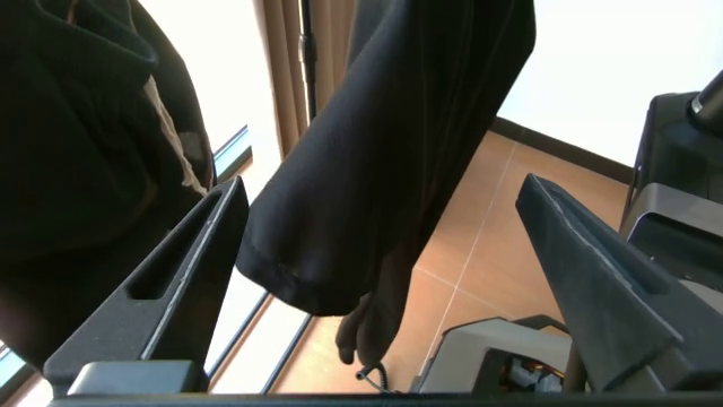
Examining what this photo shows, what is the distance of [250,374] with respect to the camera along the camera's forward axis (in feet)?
3.615

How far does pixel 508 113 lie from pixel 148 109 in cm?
167.1

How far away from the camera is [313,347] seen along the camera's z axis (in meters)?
1.154

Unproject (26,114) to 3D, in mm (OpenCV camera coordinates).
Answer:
(-207, -55, 223)

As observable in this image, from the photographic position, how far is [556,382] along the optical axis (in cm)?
91.9

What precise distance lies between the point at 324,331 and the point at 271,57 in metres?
0.890

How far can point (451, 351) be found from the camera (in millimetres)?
924

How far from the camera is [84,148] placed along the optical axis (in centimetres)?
25.1

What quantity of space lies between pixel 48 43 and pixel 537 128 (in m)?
1.780

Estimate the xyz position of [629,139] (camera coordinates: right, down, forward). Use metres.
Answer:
(1.112, -0.264, 1.481)

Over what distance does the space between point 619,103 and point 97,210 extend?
5.633 feet

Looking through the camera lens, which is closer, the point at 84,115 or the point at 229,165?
the point at 84,115

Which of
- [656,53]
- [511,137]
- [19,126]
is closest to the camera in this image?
[19,126]

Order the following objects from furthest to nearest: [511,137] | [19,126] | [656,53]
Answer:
[511,137] > [656,53] > [19,126]

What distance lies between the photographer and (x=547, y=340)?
0.944 m

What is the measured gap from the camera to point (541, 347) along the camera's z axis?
3.059ft

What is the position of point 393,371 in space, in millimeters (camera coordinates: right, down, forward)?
(106, 515, 1118)

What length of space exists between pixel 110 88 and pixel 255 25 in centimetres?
89.9

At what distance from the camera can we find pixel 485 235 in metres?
1.420

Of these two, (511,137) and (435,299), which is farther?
(511,137)

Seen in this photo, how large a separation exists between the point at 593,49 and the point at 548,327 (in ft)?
3.413

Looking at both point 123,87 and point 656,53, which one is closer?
point 123,87

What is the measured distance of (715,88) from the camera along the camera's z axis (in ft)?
1.568
